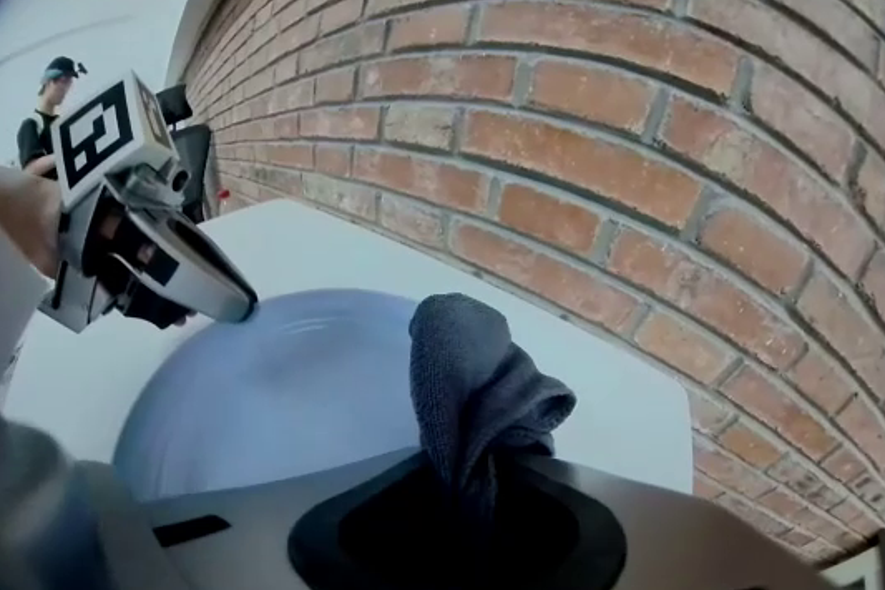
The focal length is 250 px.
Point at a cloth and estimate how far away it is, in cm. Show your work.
Location: (485, 404)
Edges: (422, 444), (525, 352)
Size in the image = √((525 - 422)² + (444 - 352)²) = 138 px
True size ≈ 5.5 cm
Distance from the camera = focal length · true size / size in the image = 250 · 5.5 / 138 = 10.0 cm
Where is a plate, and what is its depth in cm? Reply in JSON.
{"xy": [293, 389], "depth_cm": 16.3}
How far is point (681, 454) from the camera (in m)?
0.161
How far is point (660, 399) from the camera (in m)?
0.205
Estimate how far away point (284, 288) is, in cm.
25.8
